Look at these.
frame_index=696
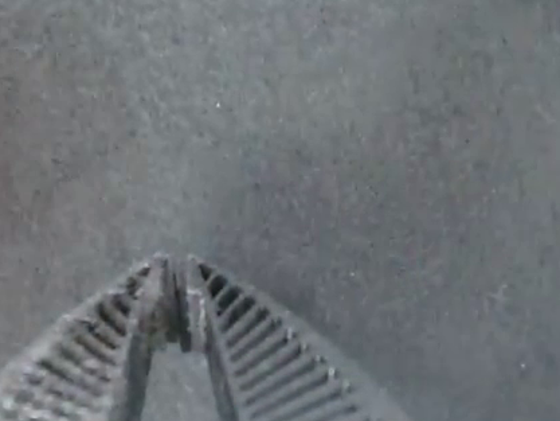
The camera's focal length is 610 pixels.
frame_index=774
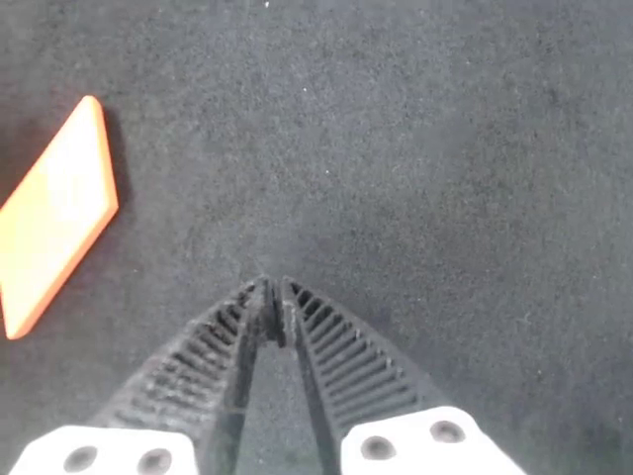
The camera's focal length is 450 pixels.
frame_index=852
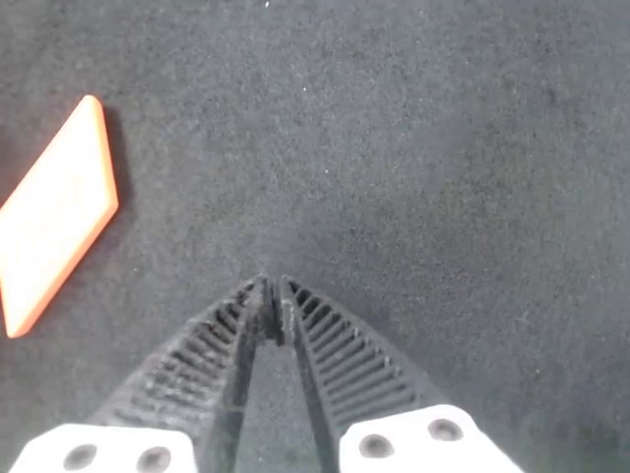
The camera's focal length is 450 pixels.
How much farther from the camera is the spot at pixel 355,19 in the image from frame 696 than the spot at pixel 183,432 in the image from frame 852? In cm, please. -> 6.8 centimeters
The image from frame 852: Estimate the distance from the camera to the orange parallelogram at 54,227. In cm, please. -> roughly 13.4 centimeters
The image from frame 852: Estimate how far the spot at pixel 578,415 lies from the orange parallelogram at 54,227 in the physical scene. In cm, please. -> roughly 17.2 centimeters
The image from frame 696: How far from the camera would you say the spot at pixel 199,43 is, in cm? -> roughly 14.1 centimeters
